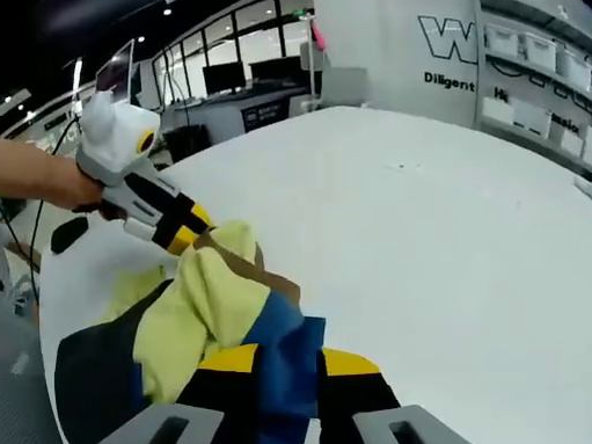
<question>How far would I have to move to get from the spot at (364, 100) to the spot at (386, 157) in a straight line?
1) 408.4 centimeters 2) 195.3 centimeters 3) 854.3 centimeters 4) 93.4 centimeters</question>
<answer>2</answer>
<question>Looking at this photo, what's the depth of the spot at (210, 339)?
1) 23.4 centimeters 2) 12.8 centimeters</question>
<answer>2</answer>
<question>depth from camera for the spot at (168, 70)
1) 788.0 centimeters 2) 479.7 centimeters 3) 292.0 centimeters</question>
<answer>2</answer>
